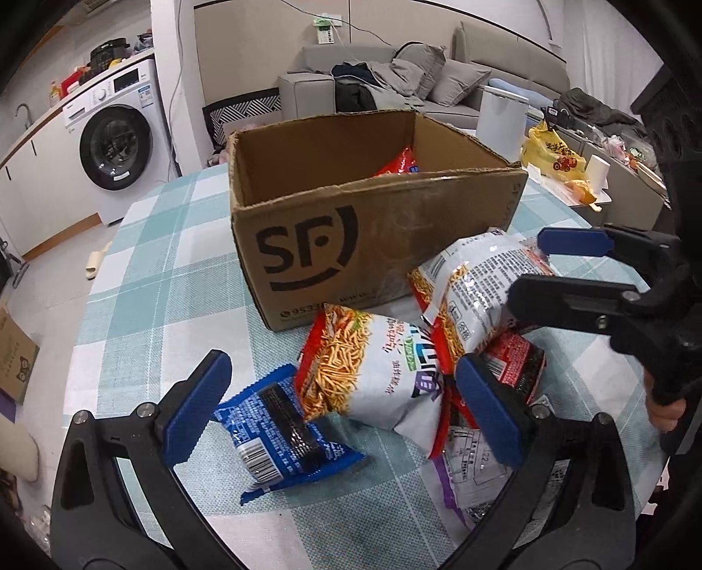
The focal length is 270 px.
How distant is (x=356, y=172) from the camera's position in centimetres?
28.2

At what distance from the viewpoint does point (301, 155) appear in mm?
248

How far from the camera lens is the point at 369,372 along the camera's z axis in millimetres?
116

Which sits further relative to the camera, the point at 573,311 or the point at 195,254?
the point at 195,254

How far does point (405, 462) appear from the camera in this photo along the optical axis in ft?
0.405

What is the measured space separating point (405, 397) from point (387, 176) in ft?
0.349

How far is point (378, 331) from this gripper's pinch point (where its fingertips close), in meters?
0.020

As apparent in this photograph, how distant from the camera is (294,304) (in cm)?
17.0

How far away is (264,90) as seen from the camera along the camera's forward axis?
146.8 cm

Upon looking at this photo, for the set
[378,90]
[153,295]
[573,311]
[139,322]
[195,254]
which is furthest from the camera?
[378,90]

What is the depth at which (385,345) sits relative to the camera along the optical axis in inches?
5.12

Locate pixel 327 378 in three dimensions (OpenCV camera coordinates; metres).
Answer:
(-0.007, 0.046, 0.114)

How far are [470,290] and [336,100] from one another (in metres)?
1.225

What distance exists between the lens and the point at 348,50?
4.325ft

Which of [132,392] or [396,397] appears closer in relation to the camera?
[396,397]

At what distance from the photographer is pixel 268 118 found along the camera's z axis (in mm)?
1608

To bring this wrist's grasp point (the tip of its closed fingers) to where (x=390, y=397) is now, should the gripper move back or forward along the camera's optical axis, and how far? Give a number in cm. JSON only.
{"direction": "back", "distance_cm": 2.1}

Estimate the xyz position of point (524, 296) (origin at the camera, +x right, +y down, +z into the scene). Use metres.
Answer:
(0.067, 0.008, 0.084)

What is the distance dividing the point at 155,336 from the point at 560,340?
33.9 cm

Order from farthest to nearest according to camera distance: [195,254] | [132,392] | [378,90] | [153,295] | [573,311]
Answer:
[378,90] > [195,254] > [153,295] > [132,392] > [573,311]

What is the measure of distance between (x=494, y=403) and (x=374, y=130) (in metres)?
0.263

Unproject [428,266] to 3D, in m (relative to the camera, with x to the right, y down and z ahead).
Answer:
(0.051, -0.005, 0.158)

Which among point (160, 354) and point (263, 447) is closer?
point (263, 447)

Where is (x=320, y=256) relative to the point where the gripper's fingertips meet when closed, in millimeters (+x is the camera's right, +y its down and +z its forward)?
(-13, -45, 18)

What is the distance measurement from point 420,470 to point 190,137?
5.093ft

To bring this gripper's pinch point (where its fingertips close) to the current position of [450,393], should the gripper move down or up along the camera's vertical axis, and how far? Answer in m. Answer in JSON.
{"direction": "down", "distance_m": 0.023}

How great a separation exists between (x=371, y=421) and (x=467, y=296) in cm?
7.7
